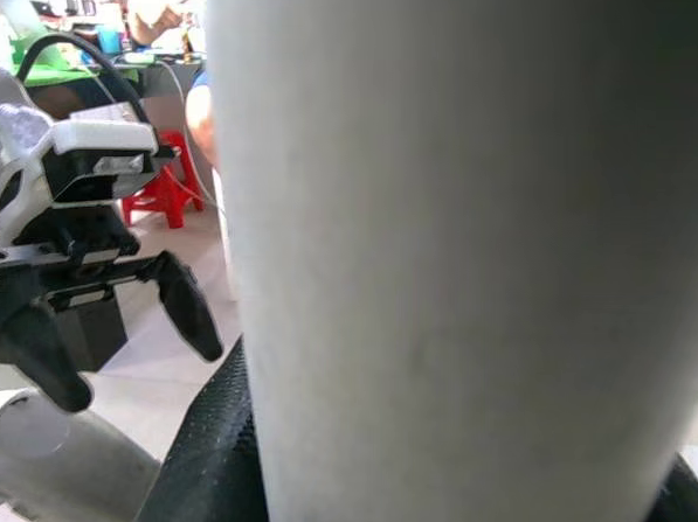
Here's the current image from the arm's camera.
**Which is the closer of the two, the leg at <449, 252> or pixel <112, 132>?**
The leg at <449, 252> is closer to the camera.

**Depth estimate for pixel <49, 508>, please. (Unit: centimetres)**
31.5 cm from the camera.

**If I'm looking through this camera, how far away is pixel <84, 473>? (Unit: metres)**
It's 0.320 m away.

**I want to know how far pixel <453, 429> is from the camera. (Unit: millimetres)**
About 60 mm from the camera.

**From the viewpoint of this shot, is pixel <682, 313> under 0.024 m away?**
no

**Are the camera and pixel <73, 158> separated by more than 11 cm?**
yes

